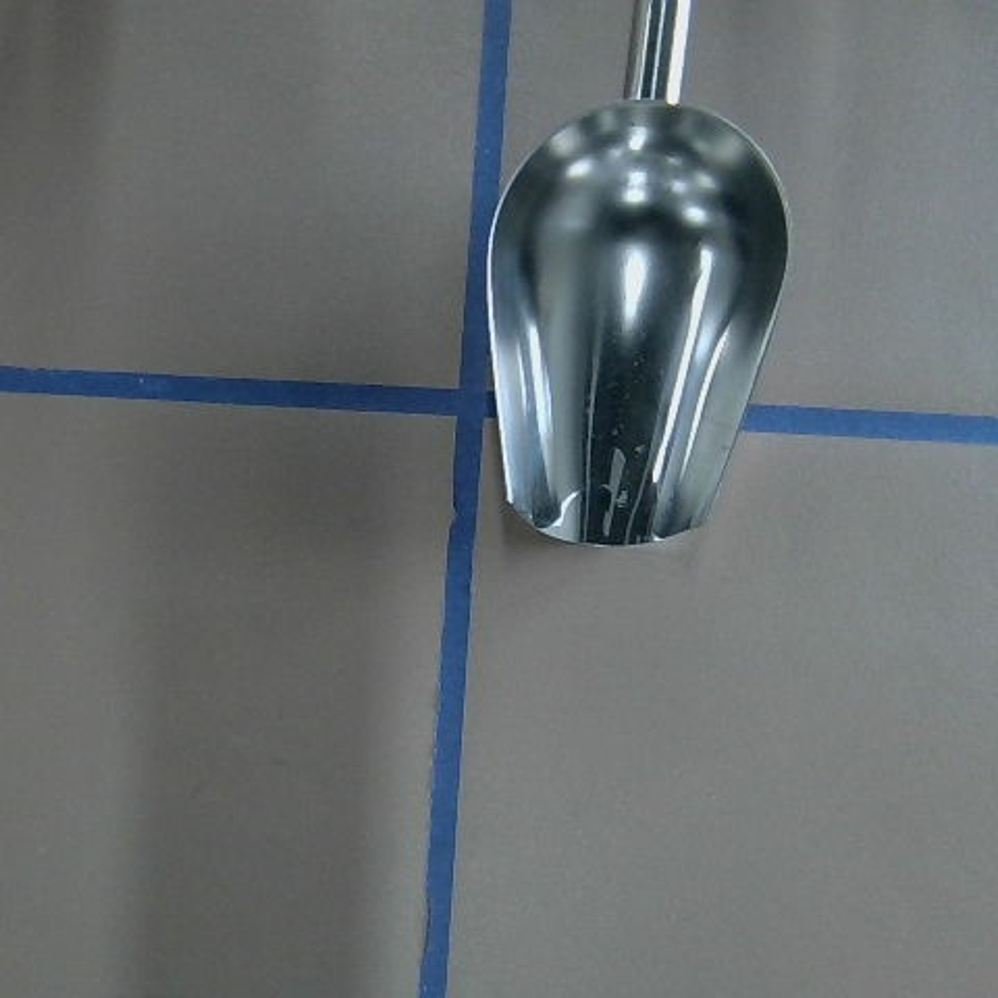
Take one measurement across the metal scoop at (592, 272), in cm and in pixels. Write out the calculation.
True size ≈ 9.5 cm
Edge pixels: (489, 272), (782, 272)
Apparent size = 782 − 489 = 293 px
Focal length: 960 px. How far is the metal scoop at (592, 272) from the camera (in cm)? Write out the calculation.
Distance from the camera = focal length × true size / apparent size = 960 × 9.5 / 293 = 31.1 cm
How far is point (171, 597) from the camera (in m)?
0.37
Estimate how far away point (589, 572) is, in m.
0.35
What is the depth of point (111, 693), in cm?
36.6
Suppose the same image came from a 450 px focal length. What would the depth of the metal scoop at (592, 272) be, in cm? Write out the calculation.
Distance from the camera = focal length × true size / apparent size = 450 × 9.5 / 293 = 14.6 cm
